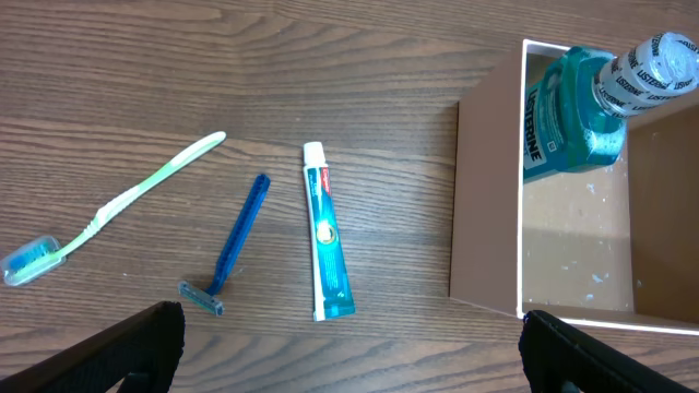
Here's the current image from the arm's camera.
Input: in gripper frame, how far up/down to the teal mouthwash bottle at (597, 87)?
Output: Up: 4.2 centimetres
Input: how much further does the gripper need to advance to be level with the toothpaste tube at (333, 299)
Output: About 14.9 centimetres
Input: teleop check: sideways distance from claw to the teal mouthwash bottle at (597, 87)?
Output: Right: 13.6 centimetres
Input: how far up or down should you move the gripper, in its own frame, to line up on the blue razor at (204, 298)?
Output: Down: 11.4 centimetres
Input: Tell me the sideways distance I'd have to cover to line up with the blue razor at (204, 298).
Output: Left: 11.0 centimetres
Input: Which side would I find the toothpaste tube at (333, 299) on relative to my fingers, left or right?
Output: Left
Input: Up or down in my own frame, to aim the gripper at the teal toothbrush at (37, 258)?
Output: Down
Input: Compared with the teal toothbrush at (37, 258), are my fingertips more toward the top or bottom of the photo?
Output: Bottom
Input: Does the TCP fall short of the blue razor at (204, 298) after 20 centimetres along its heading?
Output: No
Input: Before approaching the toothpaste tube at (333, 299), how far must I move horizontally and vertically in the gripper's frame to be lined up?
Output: Left: 1.3 centimetres, down: 12.7 centimetres
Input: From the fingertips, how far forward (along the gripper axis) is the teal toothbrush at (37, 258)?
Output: About 14.2 centimetres
